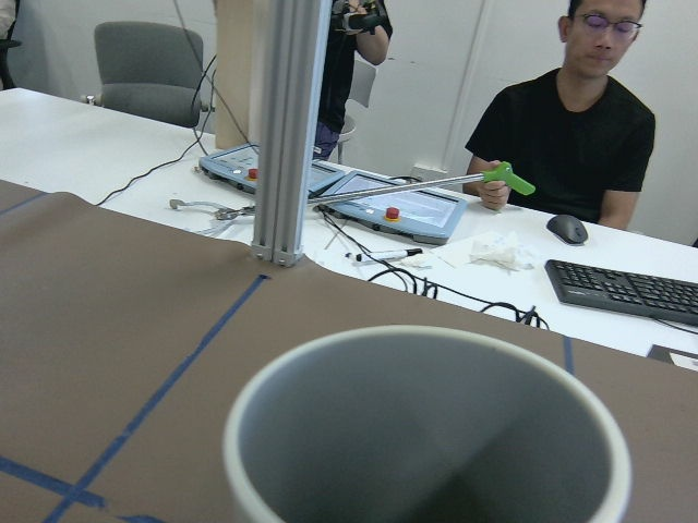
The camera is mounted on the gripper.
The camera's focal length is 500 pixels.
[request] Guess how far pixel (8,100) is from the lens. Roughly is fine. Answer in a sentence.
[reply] The distance from the camera to pixel (8,100) is 1.45 m.
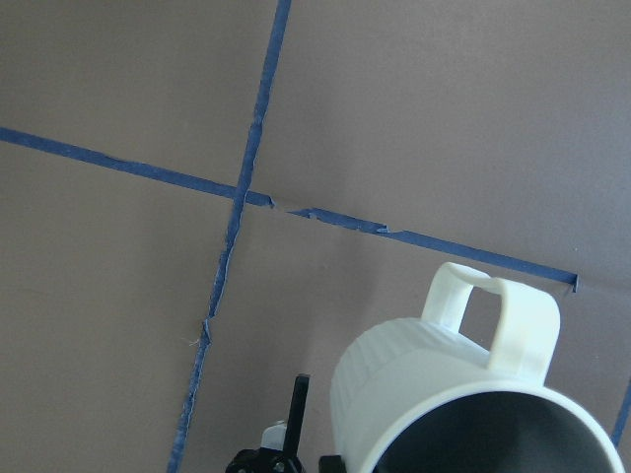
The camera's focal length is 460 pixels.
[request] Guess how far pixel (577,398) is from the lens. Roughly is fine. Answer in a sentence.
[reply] The distance from the camera to pixel (577,398) is 0.42 m.
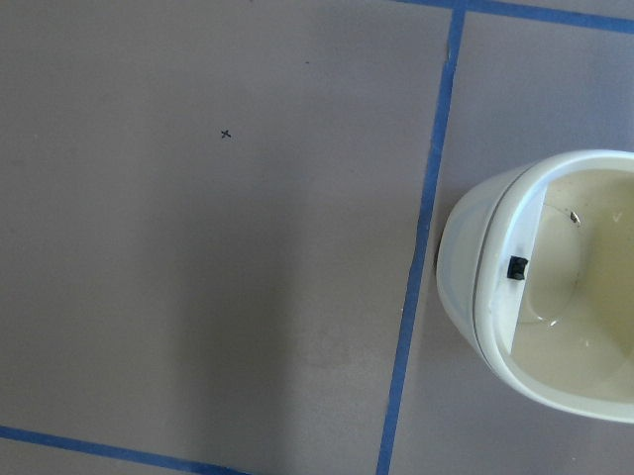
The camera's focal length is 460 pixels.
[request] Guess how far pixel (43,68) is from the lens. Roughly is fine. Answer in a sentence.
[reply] The distance from the camera to pixel (43,68) is 0.37 m.
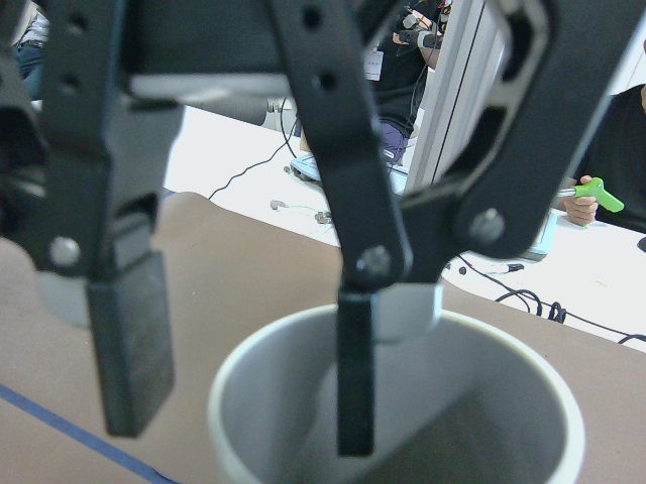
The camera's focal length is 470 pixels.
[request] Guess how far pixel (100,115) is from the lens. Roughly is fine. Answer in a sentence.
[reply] The distance from the camera to pixel (100,115) is 0.09 m.
